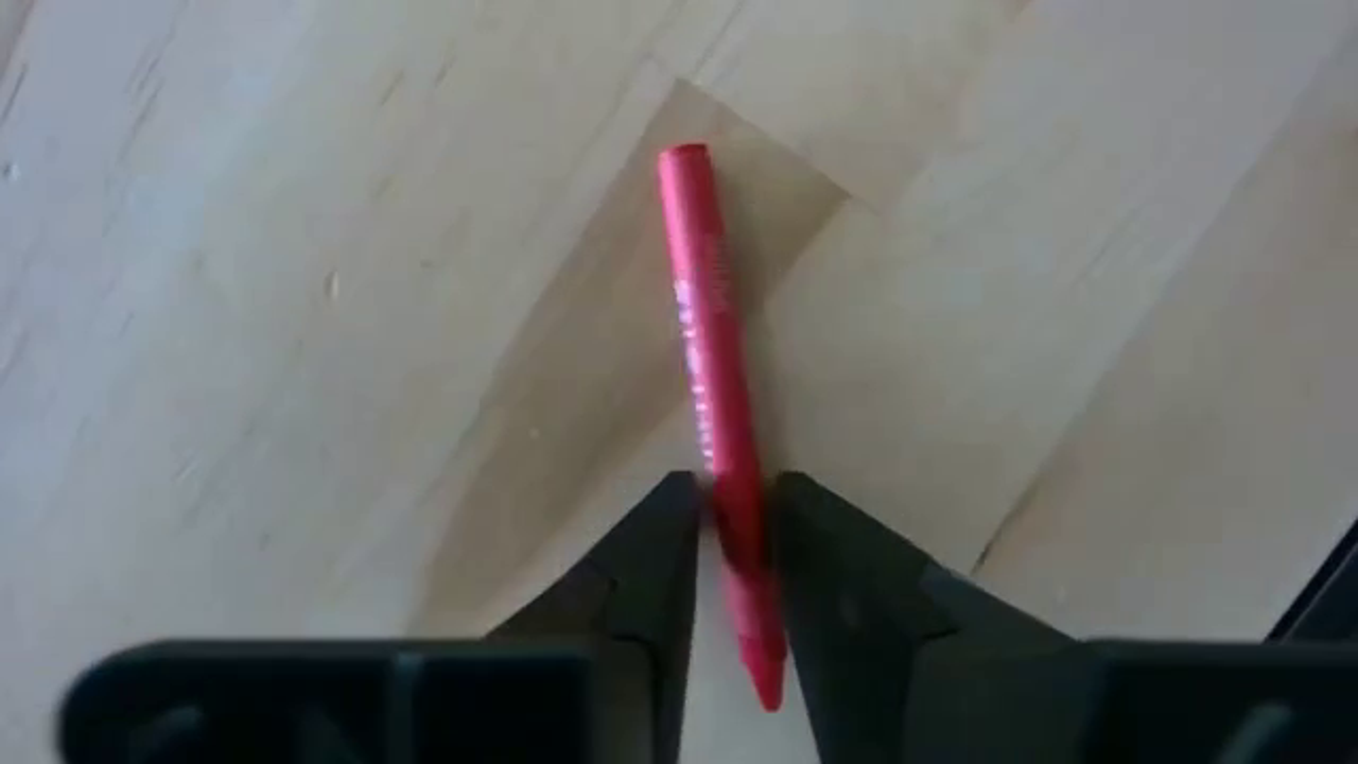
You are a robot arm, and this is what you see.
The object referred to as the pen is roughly 84 mm long.
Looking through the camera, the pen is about 95 mm away.
